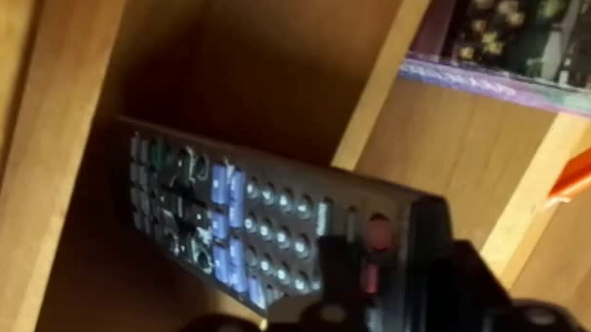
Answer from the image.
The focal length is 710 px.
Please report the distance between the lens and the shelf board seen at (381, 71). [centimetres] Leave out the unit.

21.7

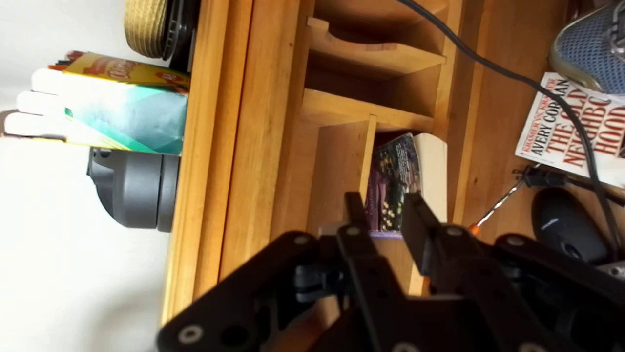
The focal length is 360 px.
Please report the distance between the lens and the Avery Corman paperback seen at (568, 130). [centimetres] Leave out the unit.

41.0

